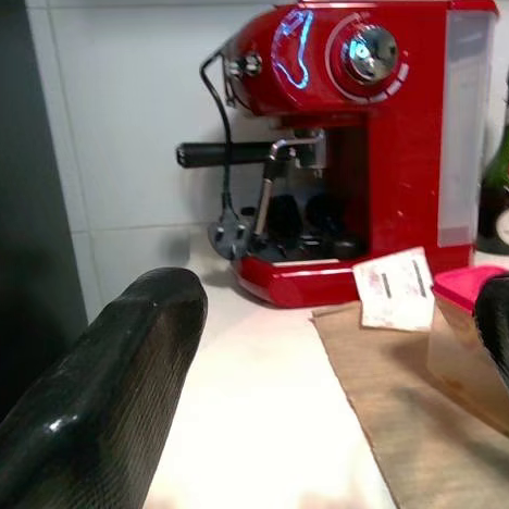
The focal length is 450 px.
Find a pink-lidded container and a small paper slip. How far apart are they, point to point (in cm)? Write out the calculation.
Pink-lidded container: pixel (454, 305), depth ≈ 25.6 cm
Small paper slip: pixel (394, 283), depth ≈ 42.7 cm
Difference in the image plane ≈ 0.2 cm
Depth difference = 42.7 − 25.6 = 17.1 cm
Total distance = √(difference in the image plane² + depth difference²) = √(0.2² + 17.1²) = 17.1 cm
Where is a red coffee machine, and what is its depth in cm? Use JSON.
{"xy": [372, 87], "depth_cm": 39.1}
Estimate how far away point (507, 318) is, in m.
0.090
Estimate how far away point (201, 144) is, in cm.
47.6
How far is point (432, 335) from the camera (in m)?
0.278
